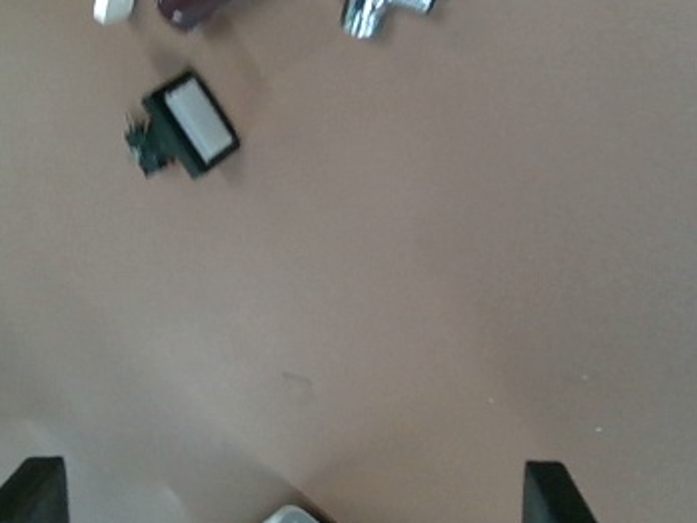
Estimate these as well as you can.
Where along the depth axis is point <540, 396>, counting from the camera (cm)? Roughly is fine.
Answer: 43
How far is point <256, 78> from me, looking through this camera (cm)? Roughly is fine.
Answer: 39
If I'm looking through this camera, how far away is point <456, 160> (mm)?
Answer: 376
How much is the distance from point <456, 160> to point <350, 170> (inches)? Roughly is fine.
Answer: 2
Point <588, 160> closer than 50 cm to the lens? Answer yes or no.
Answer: yes
